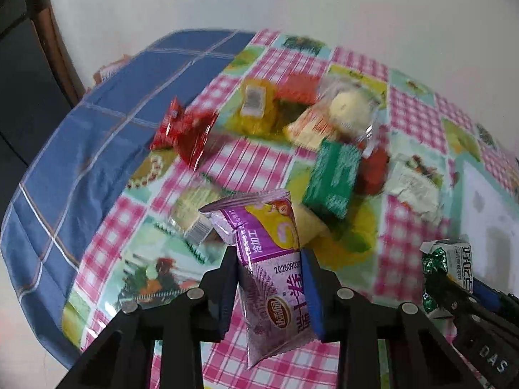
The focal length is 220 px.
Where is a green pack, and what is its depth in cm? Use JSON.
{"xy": [333, 176], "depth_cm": 19.8}
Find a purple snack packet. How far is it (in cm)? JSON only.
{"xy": [261, 219], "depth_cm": 11.3}
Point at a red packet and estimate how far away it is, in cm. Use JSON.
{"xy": [183, 131], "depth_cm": 21.1}
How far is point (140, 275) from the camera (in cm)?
17.3
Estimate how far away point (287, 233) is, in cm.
11.2
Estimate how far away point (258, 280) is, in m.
0.100
